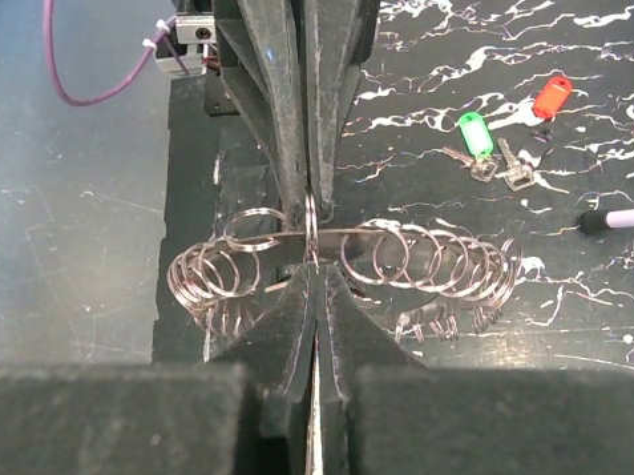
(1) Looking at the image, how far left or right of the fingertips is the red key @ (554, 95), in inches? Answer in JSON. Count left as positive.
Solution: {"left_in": -8.7}
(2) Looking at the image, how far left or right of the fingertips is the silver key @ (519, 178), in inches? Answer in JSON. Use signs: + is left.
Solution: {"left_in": -7.0}
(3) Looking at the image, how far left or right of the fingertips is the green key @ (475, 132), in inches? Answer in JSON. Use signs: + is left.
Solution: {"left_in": -5.7}
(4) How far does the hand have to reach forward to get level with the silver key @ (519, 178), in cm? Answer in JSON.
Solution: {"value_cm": 24.5}
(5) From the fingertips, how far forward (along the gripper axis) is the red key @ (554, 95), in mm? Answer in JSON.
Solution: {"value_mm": 318}
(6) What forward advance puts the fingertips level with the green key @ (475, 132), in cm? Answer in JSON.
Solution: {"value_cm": 29.3}
